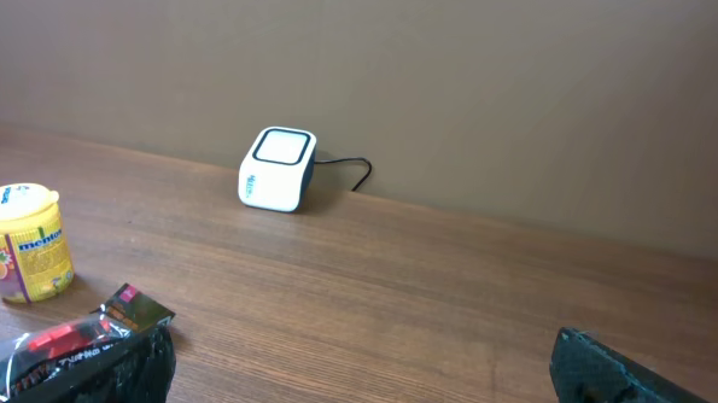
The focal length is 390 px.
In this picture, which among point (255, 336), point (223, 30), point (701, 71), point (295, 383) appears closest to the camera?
point (295, 383)

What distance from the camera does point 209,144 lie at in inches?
27.22

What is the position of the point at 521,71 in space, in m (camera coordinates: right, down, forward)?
(0.228, -0.181, 0.542)

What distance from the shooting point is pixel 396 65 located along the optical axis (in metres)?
0.574

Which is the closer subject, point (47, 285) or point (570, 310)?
point (47, 285)

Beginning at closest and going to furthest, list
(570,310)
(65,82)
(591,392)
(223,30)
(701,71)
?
(591,392), (570,310), (701,71), (223,30), (65,82)

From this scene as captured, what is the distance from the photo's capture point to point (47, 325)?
327 mm

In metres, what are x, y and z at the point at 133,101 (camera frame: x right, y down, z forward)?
(-0.397, -0.175, 0.688)

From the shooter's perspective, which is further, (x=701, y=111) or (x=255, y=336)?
(x=701, y=111)

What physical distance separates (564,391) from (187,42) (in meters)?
0.693

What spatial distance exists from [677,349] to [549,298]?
125mm

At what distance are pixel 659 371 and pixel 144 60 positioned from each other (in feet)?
2.644

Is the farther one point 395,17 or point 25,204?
point 395,17

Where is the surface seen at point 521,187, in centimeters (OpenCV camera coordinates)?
(25.5, -2.2, 60.8)

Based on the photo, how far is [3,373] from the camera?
250 millimetres

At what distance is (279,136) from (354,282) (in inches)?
10.83

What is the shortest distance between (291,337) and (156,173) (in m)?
0.420

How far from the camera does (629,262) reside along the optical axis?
0.541 m

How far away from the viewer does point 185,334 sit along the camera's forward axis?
0.335m

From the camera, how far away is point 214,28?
1.992ft

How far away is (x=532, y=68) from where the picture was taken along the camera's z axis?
21.14 inches

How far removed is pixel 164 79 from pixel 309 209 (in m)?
0.346

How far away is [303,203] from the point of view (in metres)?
0.590
